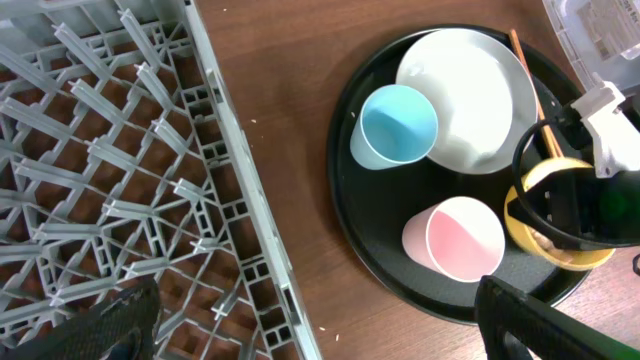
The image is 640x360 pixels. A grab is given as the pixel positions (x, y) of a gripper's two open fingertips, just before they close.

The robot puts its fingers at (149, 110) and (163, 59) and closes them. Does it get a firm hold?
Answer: Yes

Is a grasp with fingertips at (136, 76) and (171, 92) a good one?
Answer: Yes

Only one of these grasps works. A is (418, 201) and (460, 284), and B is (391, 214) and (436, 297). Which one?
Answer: A

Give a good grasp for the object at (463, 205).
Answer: [[437, 195], [443, 283]]

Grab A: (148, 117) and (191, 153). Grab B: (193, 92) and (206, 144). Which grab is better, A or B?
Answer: A

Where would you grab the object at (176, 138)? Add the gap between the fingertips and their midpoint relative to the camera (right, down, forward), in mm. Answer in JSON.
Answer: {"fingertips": [[155, 149], [186, 126]], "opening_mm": 35, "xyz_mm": [-141, -40, 306]}

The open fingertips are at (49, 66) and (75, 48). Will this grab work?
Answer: No

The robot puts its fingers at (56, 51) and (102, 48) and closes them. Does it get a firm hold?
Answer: Yes

